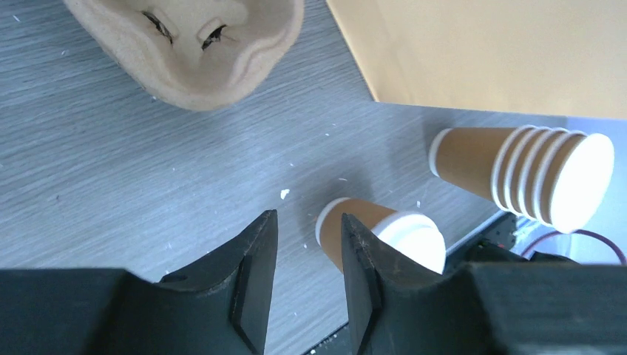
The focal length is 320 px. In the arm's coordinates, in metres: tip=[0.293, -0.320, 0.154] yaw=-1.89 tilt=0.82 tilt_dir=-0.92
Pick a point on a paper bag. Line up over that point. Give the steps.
Paper bag: at (514, 55)
Spot straight below the gripper: (225, 169)
Error right in the picture ≈ 0.127 m
Error up in the picture ≈ 0.079 m
Picture right, in the arm's axes = (cos(yaw), sin(yaw)) = (cos(-1.89), sin(-1.89)) = (-0.314, -0.949)
Picture up, in the arm's axes = (-sin(yaw), cos(yaw)) = (0.949, -0.314)
Move = error right × picture right + error up × picture up = 0.127 × (-0.314, -0.949) + 0.079 × (0.949, -0.314) = (0.035, -0.145) m
Target = tip + move = (0.293, -0.320) + (0.035, -0.145) = (0.328, -0.465) m
Distance to move = √(0.035² + (-0.145)²) = 0.149 m
Lined up before moving (within 0.02 m)? 0.149 ≥ 0.02, so no
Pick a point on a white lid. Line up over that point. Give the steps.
White lid: at (584, 177)
Spot straight below the gripper: (225, 169)
Error right in the picture ≈ 0.262 m
Error up in the picture ≈ -0.007 m
Picture right, in the arm's axes = (cos(yaw), sin(yaw)) = (cos(-1.89), sin(-1.89)) = (-0.314, -0.949)
Picture up, in the arm's axes = (-sin(yaw), cos(yaw)) = (0.949, -0.314)
Move = error right × picture right + error up × picture up = 0.262 × (-0.314, -0.949) + (-0.007) × (0.949, -0.314) = (-0.089, -0.246) m
Target = tip + move = (0.293, -0.320) + (-0.089, -0.246) = (0.204, -0.566) m
Distance to move = √((-0.089)² + (-0.246)²) = 0.262 m
Lined up before moving (within 0.02 m)? 0.262 ≥ 0.02, so no
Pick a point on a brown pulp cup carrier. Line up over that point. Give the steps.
Brown pulp cup carrier: at (199, 48)
Spot straight below the gripper: (225, 169)
Error right in the picture ≈ -0.021 m
Error up in the picture ≈ 0.087 m
Picture right, in the arm's axes = (cos(yaw), sin(yaw)) = (cos(-1.89), sin(-1.89)) = (-0.314, -0.949)
Picture up, in the arm's axes = (-sin(yaw), cos(yaw)) = (0.949, -0.314)
Move = error right × picture right + error up × picture up = -0.021 × (-0.314, -0.949) + 0.087 × (0.949, -0.314) = (0.089, -0.007) m
Target = tip + move = (0.293, -0.320) + (0.089, -0.007) = (0.382, -0.327) m
Distance to move = √(0.089² + (-0.007)²) = 0.089 m
Lined up before moving (within 0.02 m)? 0.089 ≥ 0.02, so no
